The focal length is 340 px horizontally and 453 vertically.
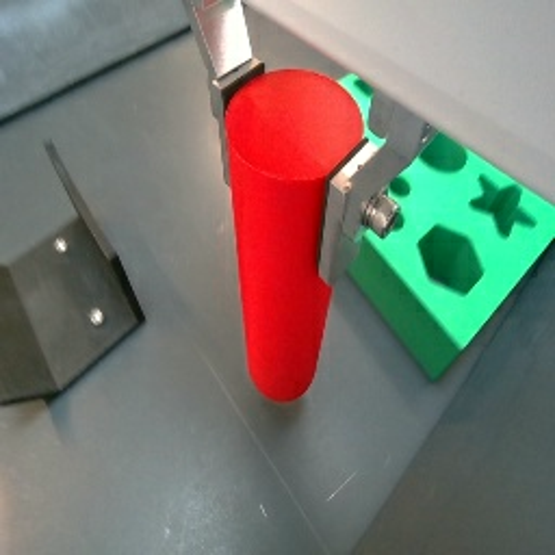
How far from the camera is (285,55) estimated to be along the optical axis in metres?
0.48

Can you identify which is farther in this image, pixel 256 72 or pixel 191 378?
pixel 191 378

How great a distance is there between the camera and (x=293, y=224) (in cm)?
12.8

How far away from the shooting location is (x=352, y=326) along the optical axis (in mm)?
303

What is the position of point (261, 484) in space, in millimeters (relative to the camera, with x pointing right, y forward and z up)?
(-7, 246, -114)

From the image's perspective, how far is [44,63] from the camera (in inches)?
16.53

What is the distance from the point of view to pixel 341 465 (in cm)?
25.4

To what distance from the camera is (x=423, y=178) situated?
0.31 metres

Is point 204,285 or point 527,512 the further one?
point 204,285

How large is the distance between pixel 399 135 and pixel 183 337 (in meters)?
0.23

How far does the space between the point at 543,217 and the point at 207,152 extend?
1.103 ft

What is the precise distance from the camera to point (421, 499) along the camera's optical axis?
22.4 centimetres

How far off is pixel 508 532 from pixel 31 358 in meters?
0.34

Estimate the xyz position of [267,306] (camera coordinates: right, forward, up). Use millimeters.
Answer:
(-2, 164, -11)

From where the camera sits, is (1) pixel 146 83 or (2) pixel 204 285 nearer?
(2) pixel 204 285

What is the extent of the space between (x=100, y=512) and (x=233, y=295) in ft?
0.53

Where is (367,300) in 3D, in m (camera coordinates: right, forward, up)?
(0.089, 0.315, -0.016)

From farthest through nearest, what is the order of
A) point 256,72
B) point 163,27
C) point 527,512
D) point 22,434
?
point 163,27, point 22,434, point 527,512, point 256,72

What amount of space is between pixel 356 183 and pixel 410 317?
0.19 metres

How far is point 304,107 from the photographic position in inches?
5.13

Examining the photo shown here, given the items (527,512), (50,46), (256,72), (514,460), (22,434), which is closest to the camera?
(256,72)

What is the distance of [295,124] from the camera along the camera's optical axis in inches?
4.97

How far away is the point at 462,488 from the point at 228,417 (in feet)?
0.54
